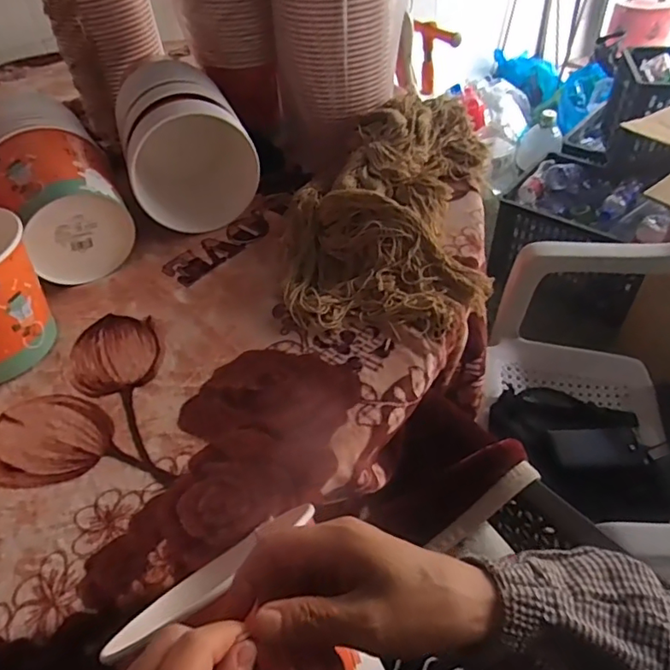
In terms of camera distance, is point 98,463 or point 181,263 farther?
point 181,263

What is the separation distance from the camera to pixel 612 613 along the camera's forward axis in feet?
0.947

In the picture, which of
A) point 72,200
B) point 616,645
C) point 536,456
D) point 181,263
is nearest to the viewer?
point 616,645

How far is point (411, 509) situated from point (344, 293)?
257 millimetres

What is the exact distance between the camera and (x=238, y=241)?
740 millimetres

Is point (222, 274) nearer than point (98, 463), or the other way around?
point (98, 463)

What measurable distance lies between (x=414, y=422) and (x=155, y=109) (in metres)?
0.515

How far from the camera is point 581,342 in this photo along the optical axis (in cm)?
165.0

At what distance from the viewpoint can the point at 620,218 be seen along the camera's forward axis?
1.630 m

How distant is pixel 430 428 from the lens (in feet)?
2.101

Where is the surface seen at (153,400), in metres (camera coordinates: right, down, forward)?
(-0.187, 0.067, 0.561)

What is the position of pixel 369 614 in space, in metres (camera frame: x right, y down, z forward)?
(0.016, 0.131, 0.256)

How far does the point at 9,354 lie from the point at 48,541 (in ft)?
0.703

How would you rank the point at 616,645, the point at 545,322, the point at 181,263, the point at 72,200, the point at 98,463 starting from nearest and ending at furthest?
the point at 616,645, the point at 98,463, the point at 72,200, the point at 181,263, the point at 545,322

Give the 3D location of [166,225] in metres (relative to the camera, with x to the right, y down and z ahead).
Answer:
(-0.231, -0.150, 0.743)

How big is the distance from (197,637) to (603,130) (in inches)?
77.13

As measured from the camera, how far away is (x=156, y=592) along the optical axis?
43.9 cm

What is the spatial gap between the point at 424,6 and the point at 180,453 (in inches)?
85.06

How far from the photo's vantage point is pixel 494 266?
1794mm

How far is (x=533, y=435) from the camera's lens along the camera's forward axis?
3.033ft

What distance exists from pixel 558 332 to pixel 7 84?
1.600m

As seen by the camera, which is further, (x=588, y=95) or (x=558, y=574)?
(x=588, y=95)

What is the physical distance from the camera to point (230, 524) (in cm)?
46.9
